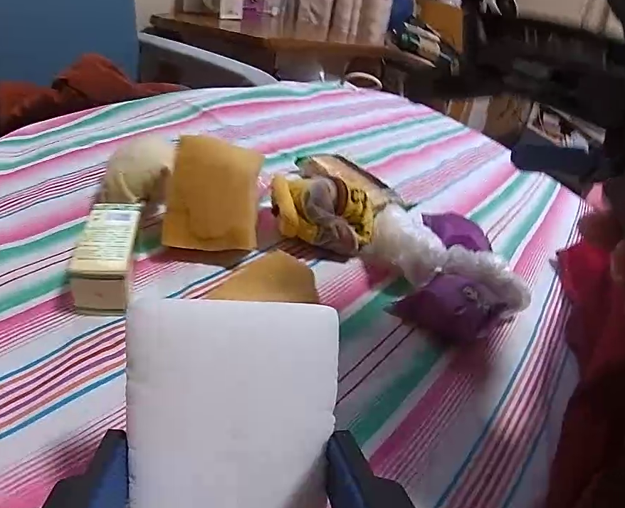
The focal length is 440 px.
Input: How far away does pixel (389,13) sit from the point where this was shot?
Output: I'd estimate 1586 millimeters.
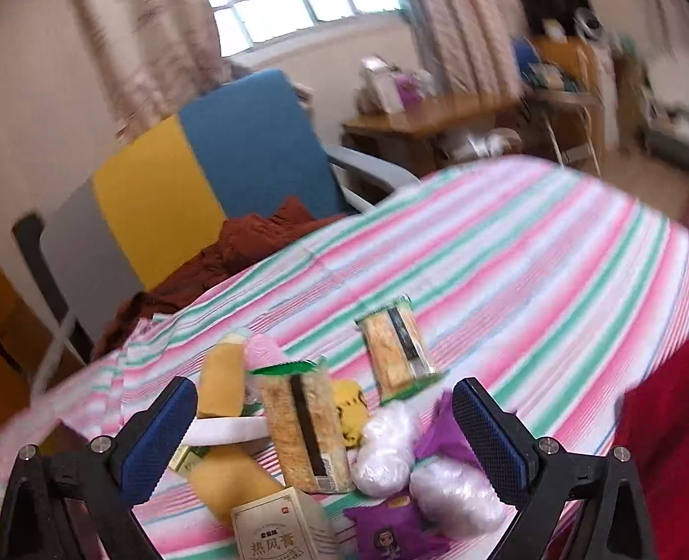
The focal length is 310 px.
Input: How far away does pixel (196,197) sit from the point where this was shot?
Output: I'd estimate 850 millimeters.
